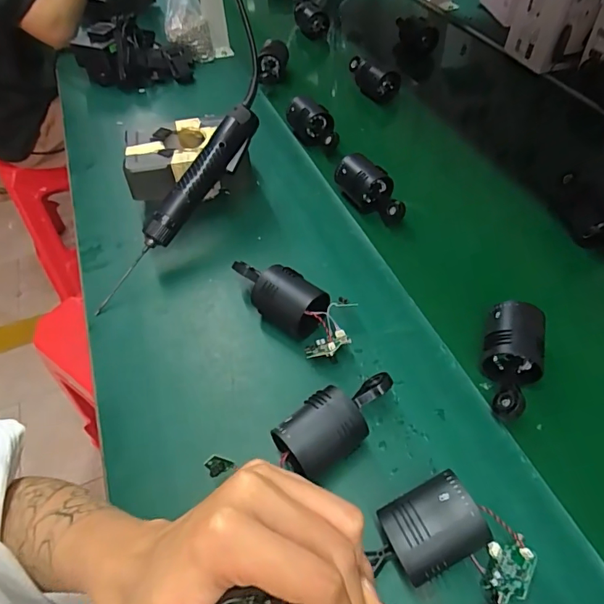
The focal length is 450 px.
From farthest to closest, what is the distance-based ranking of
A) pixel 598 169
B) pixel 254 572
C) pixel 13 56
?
pixel 13 56
pixel 598 169
pixel 254 572

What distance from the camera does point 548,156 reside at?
88.3 centimetres

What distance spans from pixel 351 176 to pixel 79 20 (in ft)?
3.047

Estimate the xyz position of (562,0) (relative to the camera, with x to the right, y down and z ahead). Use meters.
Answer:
(0.460, -0.533, 0.769)

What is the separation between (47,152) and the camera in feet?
3.779

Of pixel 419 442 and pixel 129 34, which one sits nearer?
pixel 419 442

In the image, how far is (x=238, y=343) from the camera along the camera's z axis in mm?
485

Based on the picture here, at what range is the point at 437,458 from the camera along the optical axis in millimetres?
402

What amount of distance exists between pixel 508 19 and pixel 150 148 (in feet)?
2.708

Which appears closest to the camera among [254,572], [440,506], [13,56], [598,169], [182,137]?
[254,572]

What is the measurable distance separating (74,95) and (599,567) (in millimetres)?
1048

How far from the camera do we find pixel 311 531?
6.99 inches

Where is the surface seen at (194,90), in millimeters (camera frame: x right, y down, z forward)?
(-208, -408, 866)

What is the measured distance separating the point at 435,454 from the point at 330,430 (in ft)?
0.347

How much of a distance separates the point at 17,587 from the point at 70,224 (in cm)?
172.6

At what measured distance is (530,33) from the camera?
2.751 feet

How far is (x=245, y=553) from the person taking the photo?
0.162 meters

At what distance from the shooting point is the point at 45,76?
1.027 m

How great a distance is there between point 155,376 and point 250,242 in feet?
0.700

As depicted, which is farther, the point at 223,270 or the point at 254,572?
the point at 223,270

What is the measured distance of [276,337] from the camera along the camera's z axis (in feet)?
1.601

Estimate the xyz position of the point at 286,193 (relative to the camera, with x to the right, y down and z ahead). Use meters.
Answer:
(-0.022, -0.155, 0.643)

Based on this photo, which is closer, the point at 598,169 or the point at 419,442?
the point at 419,442
